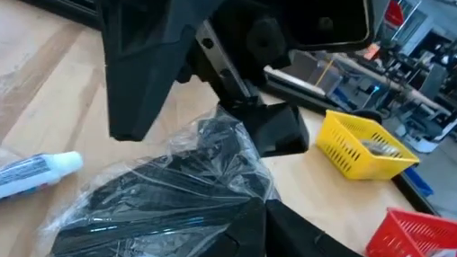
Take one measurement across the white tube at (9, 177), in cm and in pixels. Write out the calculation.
Real span ≈ 1.9 cm
Edges: (5, 166), (15, 194)
Apparent span = √((15 − 5)² + (194 − 166)²) = 30 px
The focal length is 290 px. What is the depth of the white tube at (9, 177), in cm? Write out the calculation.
Distance = focal length × real span / apparent span = 290 × 1.9 / 30 = 18.4 cm
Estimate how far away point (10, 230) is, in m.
0.174
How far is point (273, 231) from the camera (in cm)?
8.5
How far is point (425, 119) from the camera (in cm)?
324.7
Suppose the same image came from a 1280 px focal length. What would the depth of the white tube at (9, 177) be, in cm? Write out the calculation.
Distance = focal length × real span / apparent span = 1280 × 1.9 / 30 = 81.1 cm
